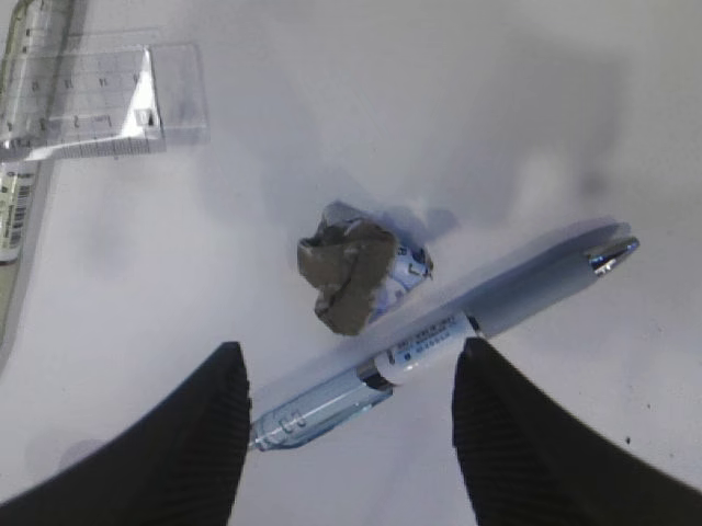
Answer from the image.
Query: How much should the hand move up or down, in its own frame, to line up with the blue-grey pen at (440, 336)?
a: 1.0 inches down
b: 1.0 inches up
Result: a
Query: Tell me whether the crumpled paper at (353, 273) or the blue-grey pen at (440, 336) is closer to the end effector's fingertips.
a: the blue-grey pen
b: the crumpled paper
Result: b
